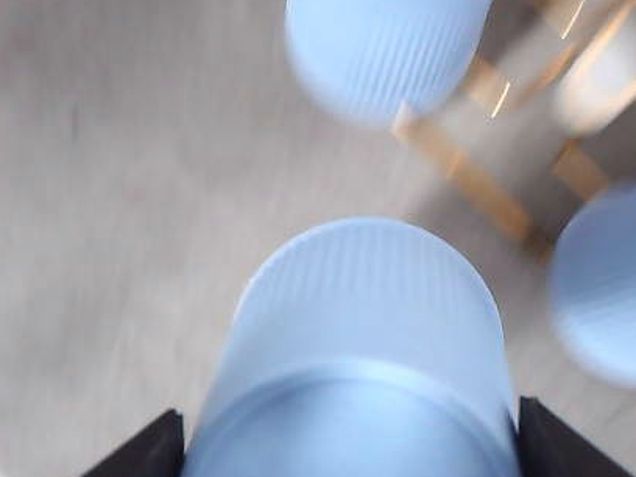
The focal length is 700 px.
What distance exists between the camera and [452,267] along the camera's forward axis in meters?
0.157

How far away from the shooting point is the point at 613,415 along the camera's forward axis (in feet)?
1.112

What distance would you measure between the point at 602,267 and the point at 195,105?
7.98 inches

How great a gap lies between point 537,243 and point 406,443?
0.256m

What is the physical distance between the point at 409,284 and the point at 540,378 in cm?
23.4

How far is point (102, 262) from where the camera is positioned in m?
0.347

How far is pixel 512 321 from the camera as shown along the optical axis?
342mm

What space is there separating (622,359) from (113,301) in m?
0.233

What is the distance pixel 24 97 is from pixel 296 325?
0.281 m

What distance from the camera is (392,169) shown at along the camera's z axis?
34.5cm

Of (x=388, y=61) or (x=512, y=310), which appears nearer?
(x=388, y=61)

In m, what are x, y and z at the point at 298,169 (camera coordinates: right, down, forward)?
(-0.009, -0.034, 0.346)

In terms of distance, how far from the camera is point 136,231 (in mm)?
347

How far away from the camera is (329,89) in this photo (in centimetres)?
29.0

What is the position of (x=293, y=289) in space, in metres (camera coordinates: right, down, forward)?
(-0.005, 0.010, 0.135)

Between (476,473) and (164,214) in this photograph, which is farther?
(164,214)

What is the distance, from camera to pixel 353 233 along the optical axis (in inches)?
6.01

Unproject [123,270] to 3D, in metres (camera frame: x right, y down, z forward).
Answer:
(-0.094, 0.016, 0.347)

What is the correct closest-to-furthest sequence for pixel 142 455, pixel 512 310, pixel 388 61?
pixel 142 455 → pixel 388 61 → pixel 512 310

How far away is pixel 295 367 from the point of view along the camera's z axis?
107mm

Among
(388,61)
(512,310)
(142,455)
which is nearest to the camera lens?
(142,455)
